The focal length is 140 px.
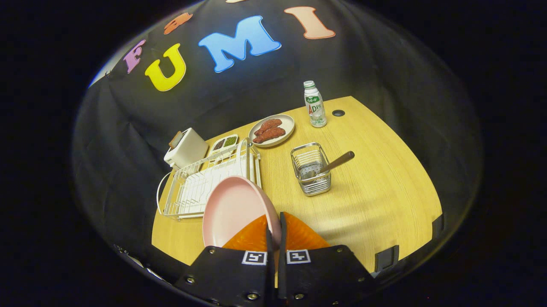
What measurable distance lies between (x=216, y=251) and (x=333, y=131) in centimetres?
49.9

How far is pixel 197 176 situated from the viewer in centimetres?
54.5

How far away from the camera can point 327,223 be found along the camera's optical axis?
254 millimetres

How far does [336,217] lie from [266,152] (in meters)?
0.35

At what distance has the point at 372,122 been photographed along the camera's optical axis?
41.7cm

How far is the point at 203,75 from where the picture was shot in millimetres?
496

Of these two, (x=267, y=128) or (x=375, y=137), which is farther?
(x=267, y=128)

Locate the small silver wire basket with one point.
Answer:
(311, 169)

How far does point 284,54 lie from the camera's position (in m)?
0.45

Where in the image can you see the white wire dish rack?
[201,183]

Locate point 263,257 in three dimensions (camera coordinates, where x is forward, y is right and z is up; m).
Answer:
(0.062, -0.008, -0.066)

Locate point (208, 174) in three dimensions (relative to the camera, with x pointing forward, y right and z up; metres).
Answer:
(0.523, -0.281, -0.073)

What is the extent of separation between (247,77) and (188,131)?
0.41m

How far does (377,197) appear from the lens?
9.57 inches

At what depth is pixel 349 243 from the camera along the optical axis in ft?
0.66

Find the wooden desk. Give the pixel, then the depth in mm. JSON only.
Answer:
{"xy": [385, 191], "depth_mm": 243}

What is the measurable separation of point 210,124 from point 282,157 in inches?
21.06

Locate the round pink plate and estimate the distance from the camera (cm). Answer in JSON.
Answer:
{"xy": [233, 208], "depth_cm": 20.5}

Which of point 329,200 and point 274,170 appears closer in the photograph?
point 329,200

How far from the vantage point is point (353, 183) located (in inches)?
11.73

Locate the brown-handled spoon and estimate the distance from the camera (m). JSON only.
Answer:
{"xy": [336, 163], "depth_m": 0.221}

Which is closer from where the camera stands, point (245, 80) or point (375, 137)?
point (375, 137)
